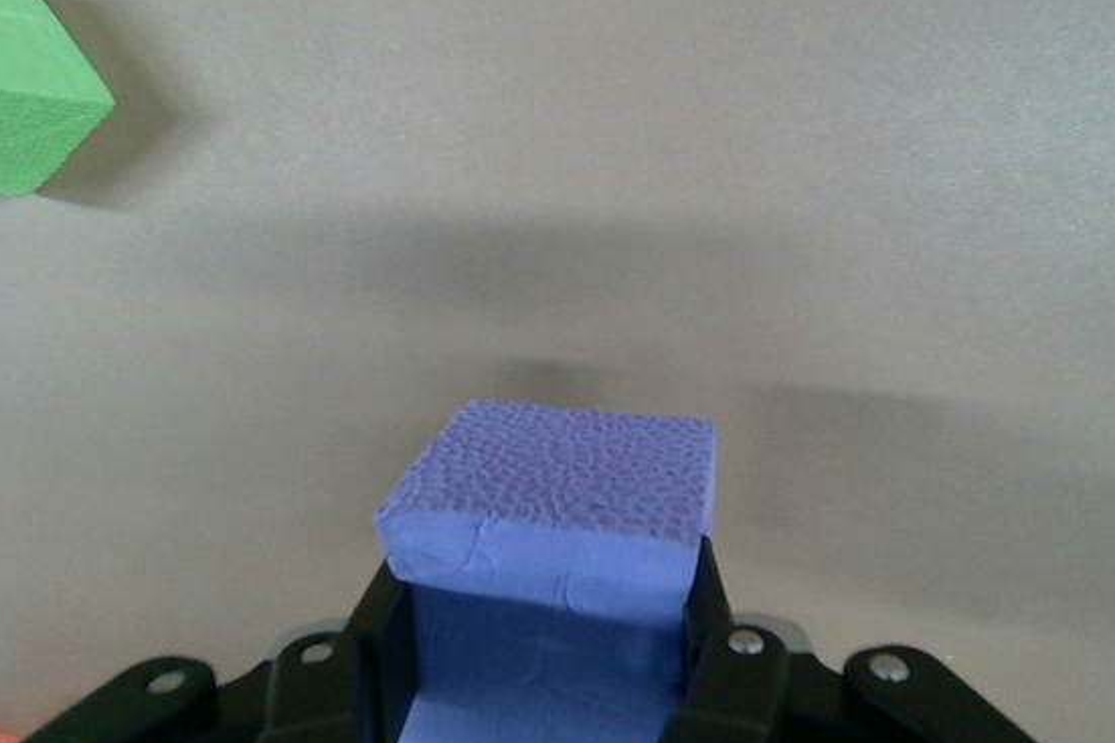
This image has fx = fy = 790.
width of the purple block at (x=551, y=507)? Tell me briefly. roughly 0.055 m
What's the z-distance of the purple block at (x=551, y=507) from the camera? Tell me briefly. Its depth is about 0.135 m.
